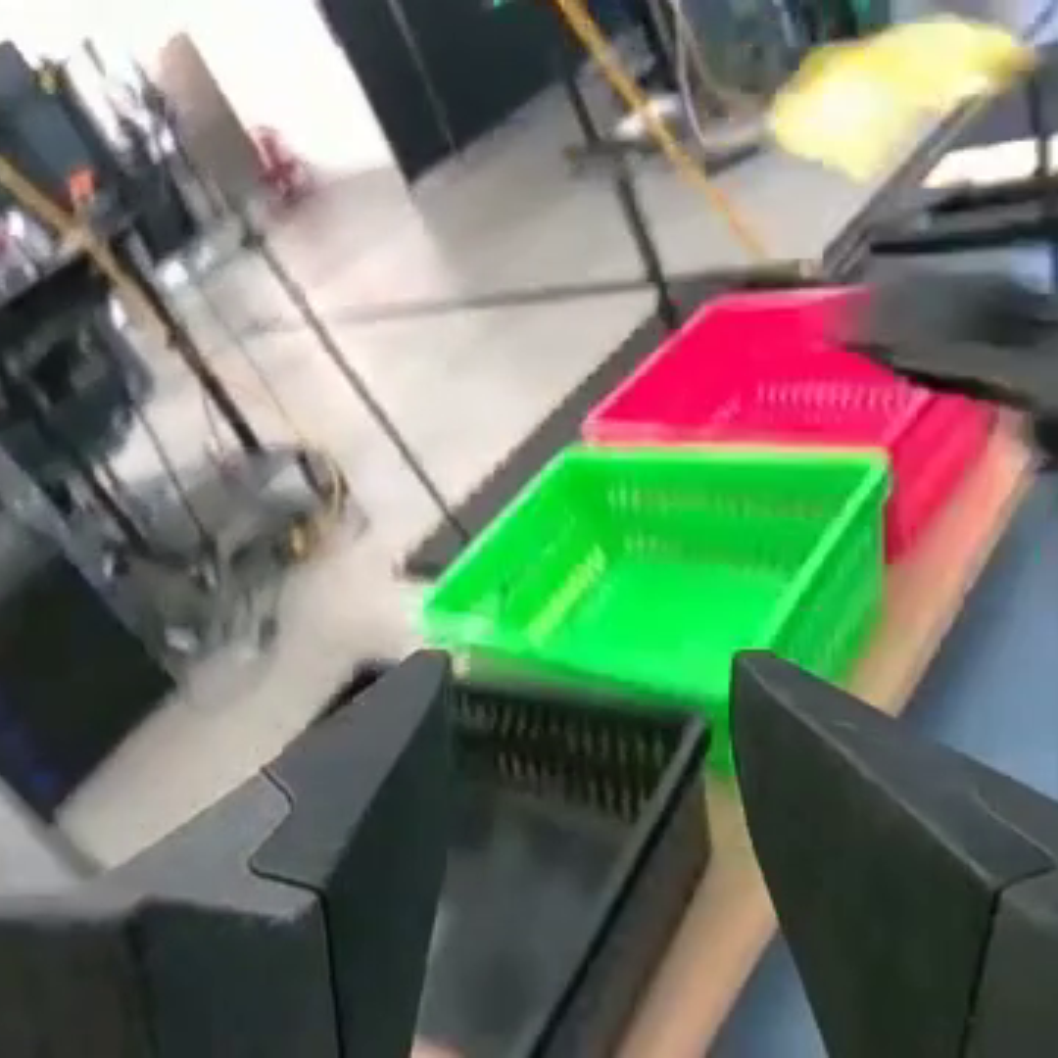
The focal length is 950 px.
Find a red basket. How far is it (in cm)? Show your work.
Location: (750, 380)
Edges: (669, 343), (970, 461)
Size in the image = √((970 − 669)² + (461 − 343)²) = 323 px
True size ≈ 15.2 cm
Distance from the camera = focal length × true size ÷ size in the image = 950 × 15.2 ÷ 323 = 44.7 cm
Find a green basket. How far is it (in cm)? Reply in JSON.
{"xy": [665, 559], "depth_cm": 44.2}
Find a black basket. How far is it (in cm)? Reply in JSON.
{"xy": [583, 821], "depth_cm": 34.4}
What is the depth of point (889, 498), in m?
0.357
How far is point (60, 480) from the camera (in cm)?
332.9
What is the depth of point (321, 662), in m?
2.482
